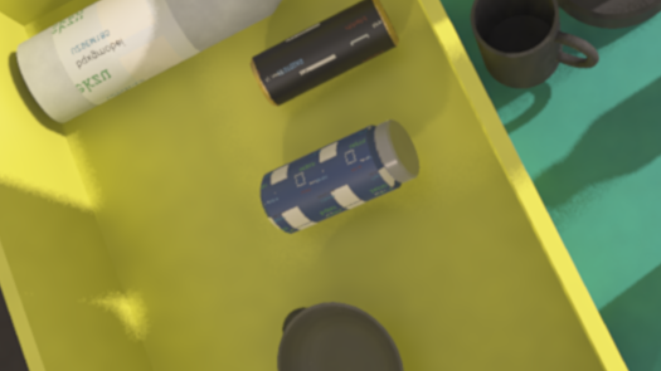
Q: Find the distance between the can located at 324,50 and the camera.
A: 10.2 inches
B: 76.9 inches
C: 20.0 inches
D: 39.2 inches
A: D
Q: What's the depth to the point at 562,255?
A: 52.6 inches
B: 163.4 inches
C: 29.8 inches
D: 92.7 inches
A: C
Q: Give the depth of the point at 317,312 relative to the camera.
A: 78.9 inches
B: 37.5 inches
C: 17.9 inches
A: B
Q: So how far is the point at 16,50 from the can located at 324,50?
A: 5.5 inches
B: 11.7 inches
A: B
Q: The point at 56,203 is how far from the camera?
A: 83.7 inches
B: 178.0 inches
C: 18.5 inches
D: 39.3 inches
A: D
